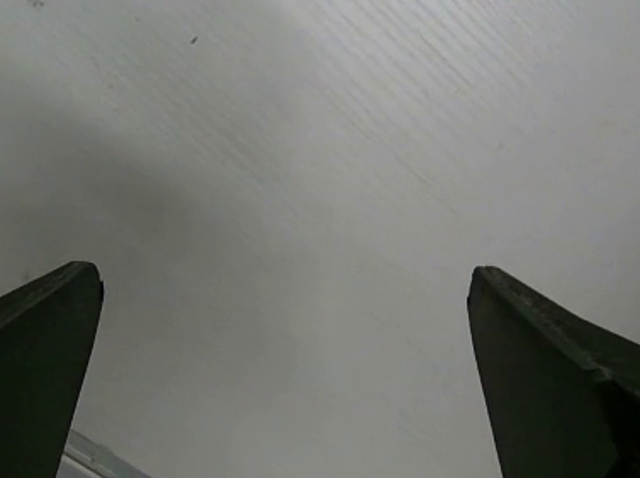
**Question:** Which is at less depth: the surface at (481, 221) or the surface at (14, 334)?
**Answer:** the surface at (14, 334)

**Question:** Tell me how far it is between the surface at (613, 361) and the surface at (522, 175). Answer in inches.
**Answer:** 8.0 in

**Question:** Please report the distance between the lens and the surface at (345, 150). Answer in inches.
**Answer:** 10.5 in

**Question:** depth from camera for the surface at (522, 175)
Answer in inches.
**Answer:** 11.2 in

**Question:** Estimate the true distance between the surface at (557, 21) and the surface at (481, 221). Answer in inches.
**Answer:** 3.4 in

